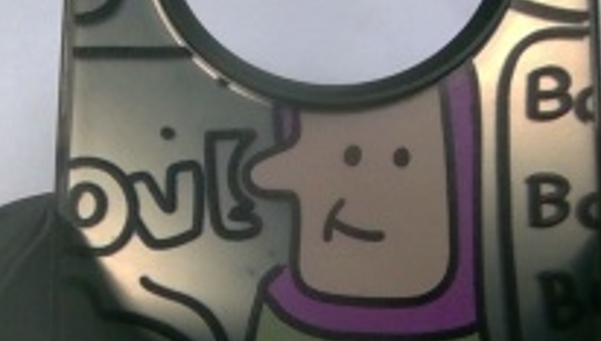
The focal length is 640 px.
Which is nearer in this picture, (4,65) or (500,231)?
(500,231)

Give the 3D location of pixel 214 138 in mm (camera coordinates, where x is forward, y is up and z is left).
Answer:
(78, 4, 11)

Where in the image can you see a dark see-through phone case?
[334, 220]

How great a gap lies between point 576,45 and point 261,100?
39 millimetres

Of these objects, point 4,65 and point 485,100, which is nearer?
point 485,100

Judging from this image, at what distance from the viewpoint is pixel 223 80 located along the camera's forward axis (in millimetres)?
78

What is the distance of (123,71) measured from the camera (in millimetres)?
79

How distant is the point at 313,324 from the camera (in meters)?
0.075

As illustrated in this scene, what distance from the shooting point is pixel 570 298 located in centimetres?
7.7

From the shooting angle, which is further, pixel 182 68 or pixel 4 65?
pixel 4 65

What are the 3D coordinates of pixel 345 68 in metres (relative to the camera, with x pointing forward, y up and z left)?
(0.208, 0.033, -0.014)

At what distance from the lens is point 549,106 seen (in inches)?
3.09

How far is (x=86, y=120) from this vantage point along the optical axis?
0.255ft

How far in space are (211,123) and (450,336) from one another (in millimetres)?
38

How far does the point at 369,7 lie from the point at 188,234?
16.5 cm

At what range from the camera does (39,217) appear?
80 millimetres

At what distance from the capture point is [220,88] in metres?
0.078
